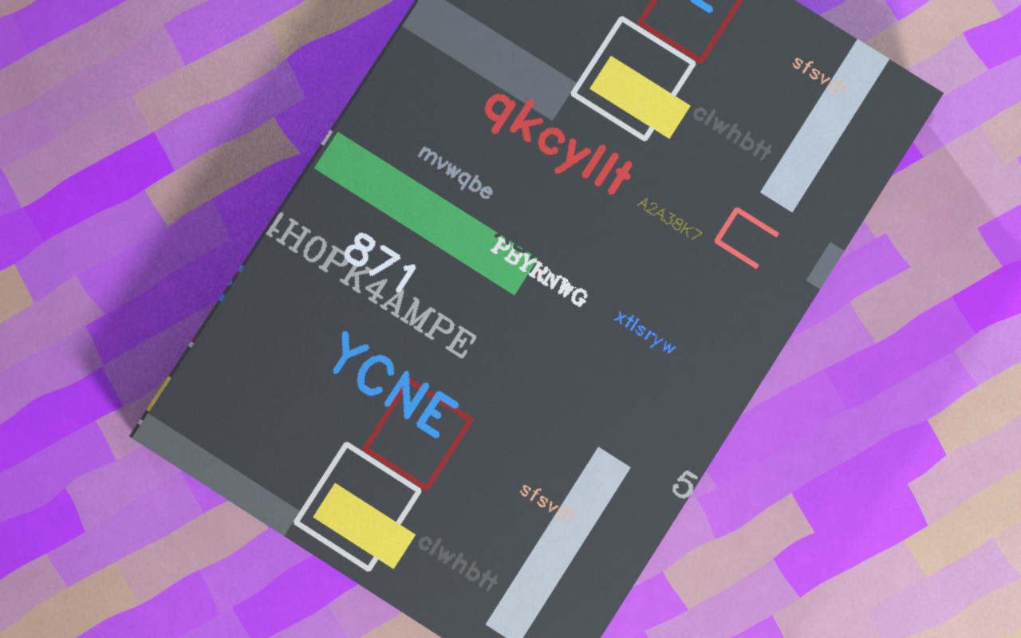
At what distance from the camera does pixel (471,171) appear?
Answer:
around 63.3 centimeters
What's the depth to pixel (74,443)?
Answer:
around 64.6 centimeters
How much distance separates the camera from pixel (289,303)?
Answer:
around 62.9 centimeters
Camera-to-pixel (473,327) range?
Answer:
around 62.8 centimeters
Let me know the depth of pixel (383,422).
Answer:
around 62.6 centimeters
Give the depth of pixel (413,155) relative to the camera.
Answer:
around 63.3 centimeters
